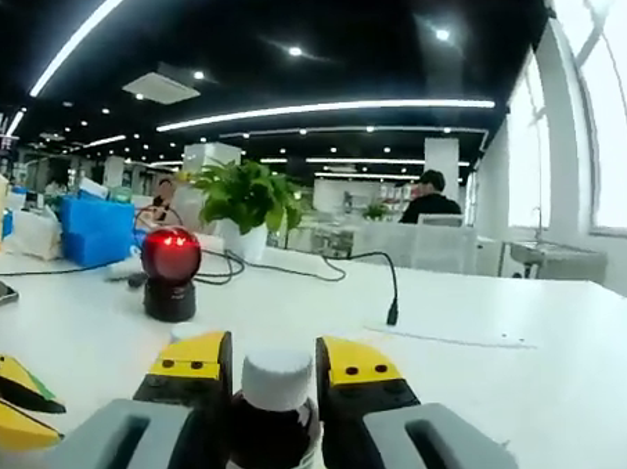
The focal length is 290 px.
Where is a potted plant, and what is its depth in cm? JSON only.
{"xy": [249, 201], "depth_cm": 82.6}
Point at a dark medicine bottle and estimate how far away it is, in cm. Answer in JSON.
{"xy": [274, 418], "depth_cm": 9.6}
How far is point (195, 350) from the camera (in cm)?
8.5
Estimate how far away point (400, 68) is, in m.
3.126
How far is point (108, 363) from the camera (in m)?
0.228
